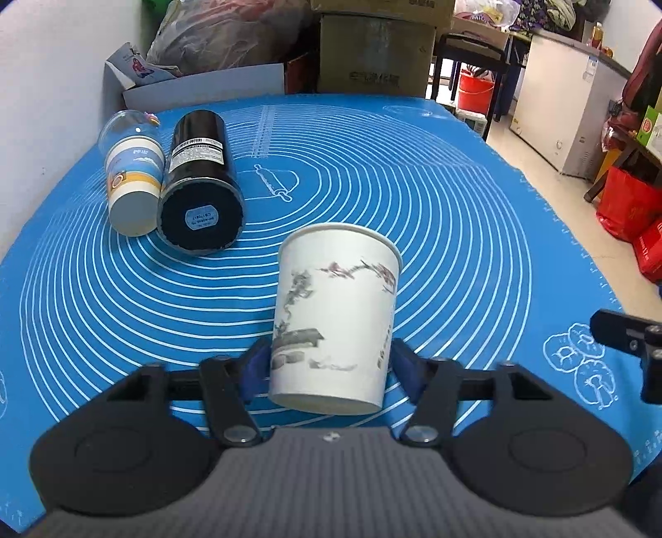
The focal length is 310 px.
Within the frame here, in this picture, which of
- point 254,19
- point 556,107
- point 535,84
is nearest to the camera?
point 254,19

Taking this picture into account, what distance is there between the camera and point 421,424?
0.06 m

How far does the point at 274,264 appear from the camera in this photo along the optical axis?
0.738 feet

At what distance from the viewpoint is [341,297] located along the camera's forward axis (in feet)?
0.41

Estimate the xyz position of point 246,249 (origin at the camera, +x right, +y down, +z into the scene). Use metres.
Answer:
(-0.068, -0.016, 0.235)

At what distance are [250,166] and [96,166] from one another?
28.5 cm

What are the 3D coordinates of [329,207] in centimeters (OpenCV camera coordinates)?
(-0.3, -5.5, 27.4)

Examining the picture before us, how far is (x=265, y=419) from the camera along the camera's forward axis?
147 millimetres

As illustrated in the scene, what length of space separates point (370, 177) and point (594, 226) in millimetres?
1487

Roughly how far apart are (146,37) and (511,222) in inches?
36.13

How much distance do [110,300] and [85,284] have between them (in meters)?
0.04

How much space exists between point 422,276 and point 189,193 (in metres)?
0.18

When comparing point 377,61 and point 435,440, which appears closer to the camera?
point 435,440

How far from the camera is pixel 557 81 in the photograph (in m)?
1.26

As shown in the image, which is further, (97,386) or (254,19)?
(254,19)

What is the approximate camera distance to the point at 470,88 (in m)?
1.84

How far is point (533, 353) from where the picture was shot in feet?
0.57

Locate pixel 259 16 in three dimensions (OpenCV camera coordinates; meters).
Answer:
(-0.155, -0.530, 0.471)

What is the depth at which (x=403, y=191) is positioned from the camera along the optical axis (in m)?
0.30

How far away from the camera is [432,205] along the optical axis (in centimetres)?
28.5

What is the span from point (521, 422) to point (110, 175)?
1.070ft

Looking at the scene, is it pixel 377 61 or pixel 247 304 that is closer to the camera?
pixel 247 304

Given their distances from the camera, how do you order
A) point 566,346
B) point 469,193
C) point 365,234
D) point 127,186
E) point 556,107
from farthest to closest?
point 556,107 > point 469,193 > point 127,186 > point 566,346 > point 365,234
